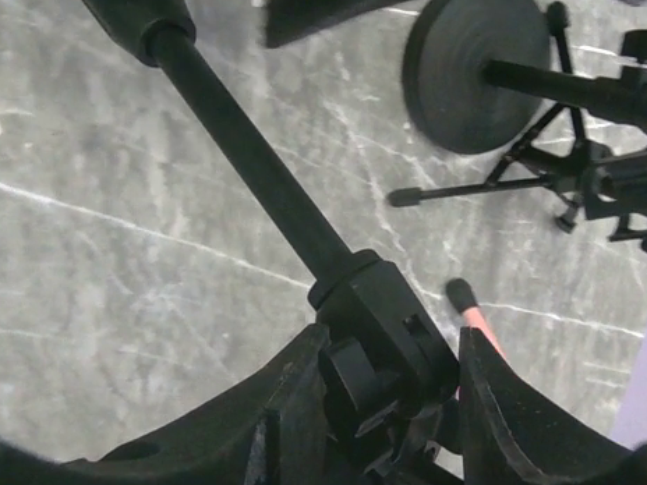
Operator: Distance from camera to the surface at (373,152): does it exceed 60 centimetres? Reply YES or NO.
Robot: NO.
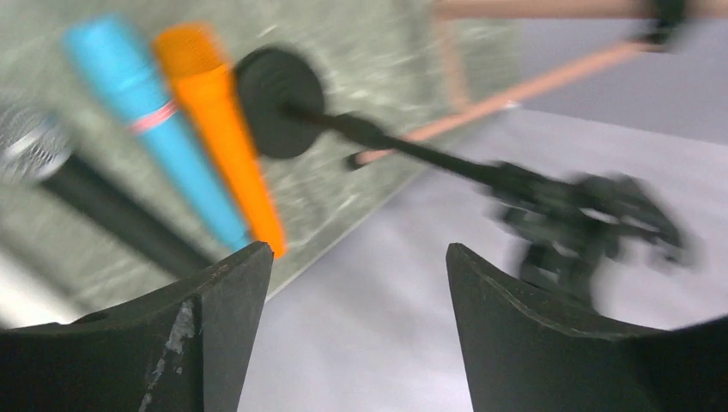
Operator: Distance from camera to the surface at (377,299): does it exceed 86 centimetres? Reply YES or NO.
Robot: NO.
